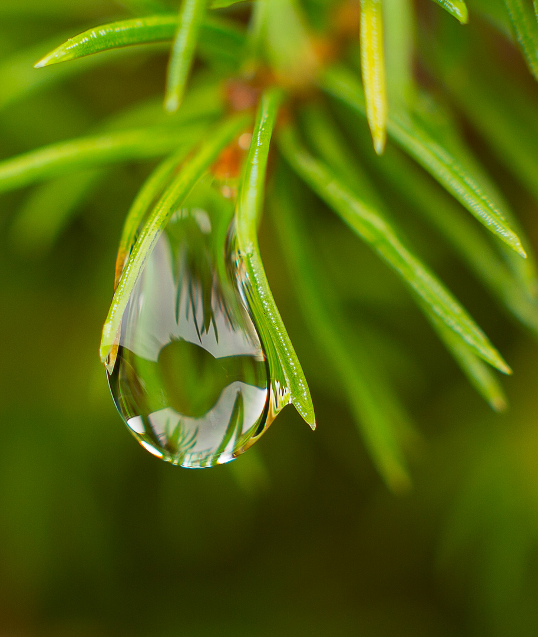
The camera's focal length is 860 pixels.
How much length does the water droplet @ column 195, row 345 have? Approximately 0.4 in.
real length of the green pine needle @ column 253, row 255? Approximately 0.4 in.
need width of the water droplet @ column 195, row 345 Approximately 0.2 in.
